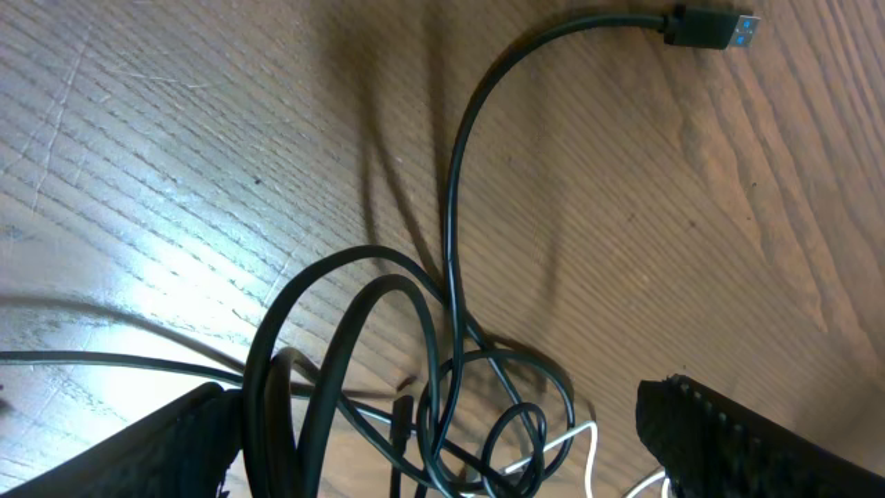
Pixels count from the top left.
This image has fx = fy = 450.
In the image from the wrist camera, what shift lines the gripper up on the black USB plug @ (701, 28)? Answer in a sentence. Aligning the claw with the black USB plug @ (701, 28) in the gripper's frame takes 10.5 centimetres to the right and 7.3 centimetres up.
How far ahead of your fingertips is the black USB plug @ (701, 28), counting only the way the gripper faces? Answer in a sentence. Looking down the gripper's axis, the fingertips are behind the black USB plug @ (701, 28) by 13.3 centimetres.
